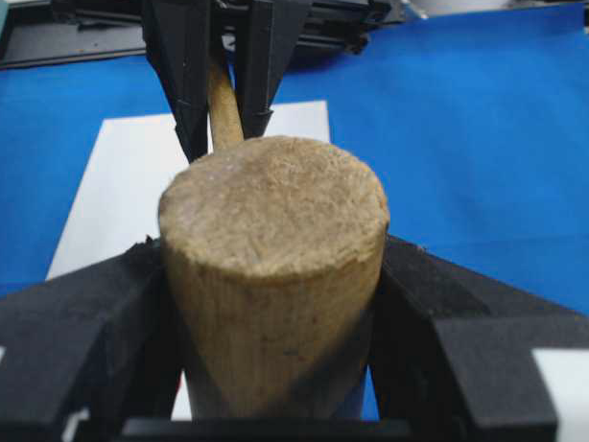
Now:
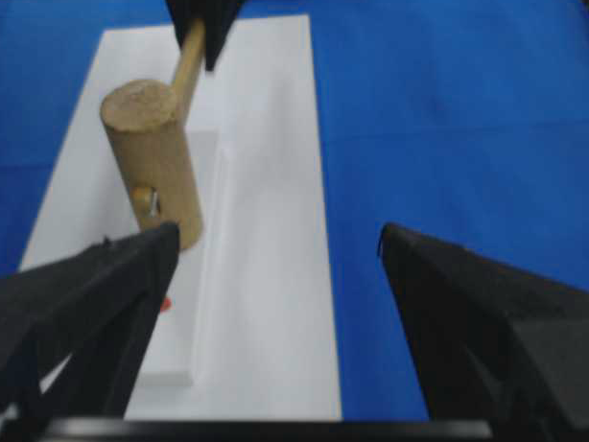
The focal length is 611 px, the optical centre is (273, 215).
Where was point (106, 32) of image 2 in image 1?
[105, 121]
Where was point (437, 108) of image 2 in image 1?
[476, 215]
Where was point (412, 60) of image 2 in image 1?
[443, 155]
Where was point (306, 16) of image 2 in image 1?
[323, 103]
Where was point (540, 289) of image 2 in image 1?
on the gripper
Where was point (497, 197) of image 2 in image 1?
hidden
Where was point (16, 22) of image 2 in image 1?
[10, 109]
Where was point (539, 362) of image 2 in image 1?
on the gripper
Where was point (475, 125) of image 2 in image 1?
[520, 236]
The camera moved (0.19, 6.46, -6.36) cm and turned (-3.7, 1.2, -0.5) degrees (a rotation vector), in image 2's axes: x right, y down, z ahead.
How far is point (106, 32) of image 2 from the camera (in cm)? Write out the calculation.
Same point in image 1: (105, 121)
Lens distortion: small
Corrected for the turn = (105, 121) rotated by (3.7, -1.2, 0.5) degrees = (90, 78)
Shift in y = 78 − 32 = 46 px
Pixels from centre = 78 − 215 = -137 px
Depth = (focal length × move down − pixels from centre × move ahead) ÷ shift = (611 × 6.46 − (-137) × (-6.36)) ÷ 46 = (3947.06 − 871.32) ÷ 46 = 3075.74 ÷ 46 = 66.9 cm
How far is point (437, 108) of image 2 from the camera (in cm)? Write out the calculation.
Same point in image 1: (476, 215)
Lens distortion: small
Corrected for the turn = (476, 215) rotated by (3.7, -1.2, 0.5) degrees = (462, 177)
Shift in y = 177 − 108 = 69 px
Pixels from centre = 177 − 215 = -38 px
Depth = (focal length × move down − pixels from centre × move ahead) ÷ shift = (611 × 6.46 − (-38) × (-6.36)) ÷ 69 = (3947.06 − 241.68) ÷ 69 = 3705.38 ÷ 69 = 53.7 cm
